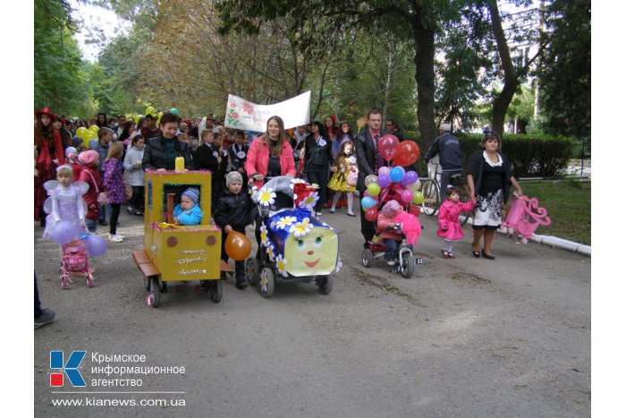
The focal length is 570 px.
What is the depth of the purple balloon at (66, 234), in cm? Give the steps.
Edge pixels: (51, 232), (79, 232)
Actual span ≈ 32.3 cm
Apparent span = 79 − 51 = 28 px
Distance = focal length × actual span / apparent span = 570 × 32.3 / 28 = 657.5 cm
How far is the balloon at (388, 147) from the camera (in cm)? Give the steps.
Edge pixels: (388, 134), (388, 161)
Actual span ≈ 40.3 cm
Apparent span = 161 − 134 = 27 px
Distance = focal length × actual span / apparent span = 570 × 40.3 / 27 = 850.8 cm
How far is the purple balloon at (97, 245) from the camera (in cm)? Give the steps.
Edge pixels: (94, 233), (94, 256)
Actual span ≈ 28.4 cm
Apparent span = 256 − 233 = 23 px
Distance = focal length × actual span / apparent span = 570 × 28.4 / 23 = 703.8 cm
